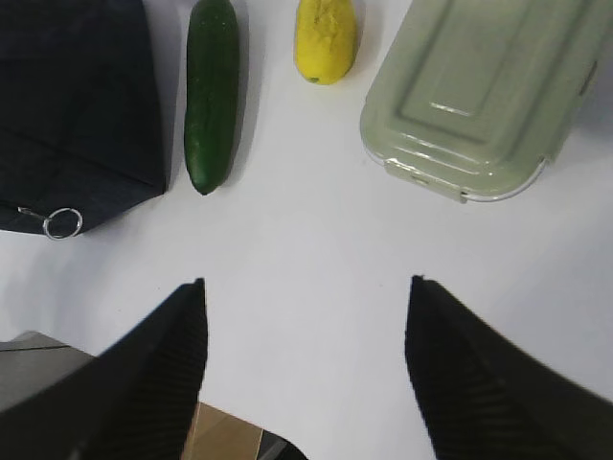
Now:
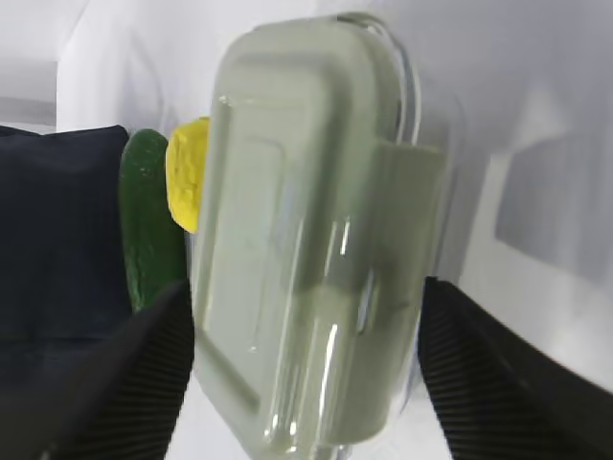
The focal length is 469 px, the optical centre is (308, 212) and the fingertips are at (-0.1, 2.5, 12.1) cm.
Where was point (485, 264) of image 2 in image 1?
out of view
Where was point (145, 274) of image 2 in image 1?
[213, 112]
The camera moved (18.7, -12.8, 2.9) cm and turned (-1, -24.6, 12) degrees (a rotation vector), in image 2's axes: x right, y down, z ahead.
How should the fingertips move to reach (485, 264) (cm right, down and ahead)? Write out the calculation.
Match in image 1: out of view, so can't triangulate
Depth by eye ≈ 15.1 cm
Right of the camera = (x - centre x) * depth / focal length = (485 - 308) * 15.1 / 469 = 5.7 cm
Down from the camera = (y - centre y) * depth / focal length = (264 - 212) * 15.1 / 469 = 1.7 cm
From the fingertips = (right, down, depth) - fingertips = (5.7, 1.7, 15.1) - (-0.1, 2.5, 12.1) = (5.8, -0.8, 3.0) cm
Would the fingertips close on that exact spot? no
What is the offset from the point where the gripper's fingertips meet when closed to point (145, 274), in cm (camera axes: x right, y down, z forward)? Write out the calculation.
Match in image 1: (213, 112)
Lens distortion: small
Corrected for the turn = (213, 112) rotated by (1, 24.6, -12) degrees = (396, 104)
Parallax in x = 396 - 145 = 251 px
Pixels from centre = 396 - 308 = 88 px
Depth = (focal length * move right - pixels from centre * move ahead) / parallax = (469 * 18.7 - 88 * 2.9) / 251 = (8770.3 - 255.2) / 251 = 8515.1 / 251 = 33.9 cm
Right of the camera = (x - centre x) * depth / focal length = (145 - 308) * 33.9 / 469 = -11.8 cm
Down from the camera = (y - centre y) * depth / focal length = (274 - 212) * 33.9 / 469 = 4.5 cm
From the fingertips = (right, down, depth) - fingertips = (-11.8, 4.5, 33.9) - (-0.1, 2.5, 12.1) = (-11.7, 2.0, 21.8) cm
Would the fingertips close on that exact spot? no
